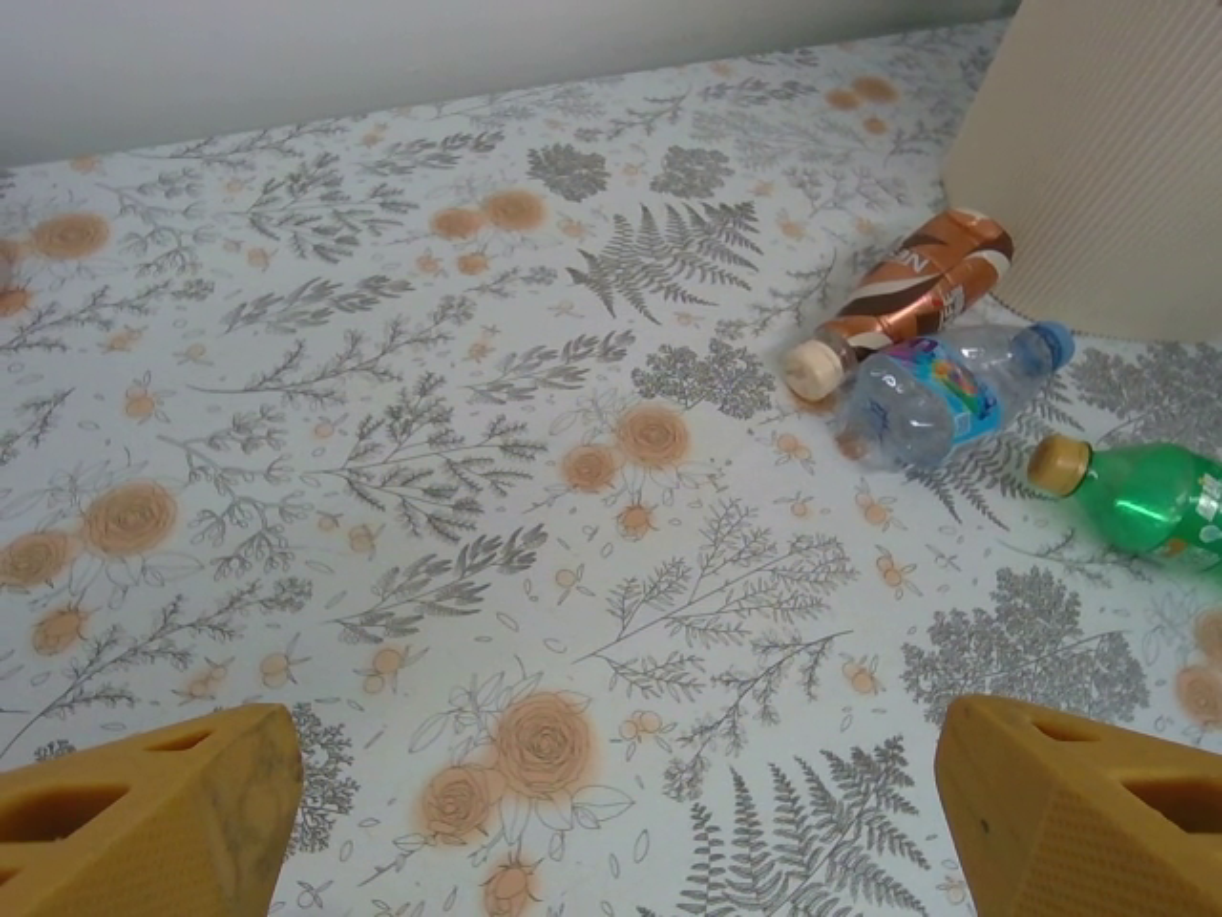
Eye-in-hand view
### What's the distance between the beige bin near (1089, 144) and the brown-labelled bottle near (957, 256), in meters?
0.091

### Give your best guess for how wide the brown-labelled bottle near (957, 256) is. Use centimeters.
4.6

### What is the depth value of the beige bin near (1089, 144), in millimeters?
422

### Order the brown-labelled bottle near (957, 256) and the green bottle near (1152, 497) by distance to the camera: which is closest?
green bottle

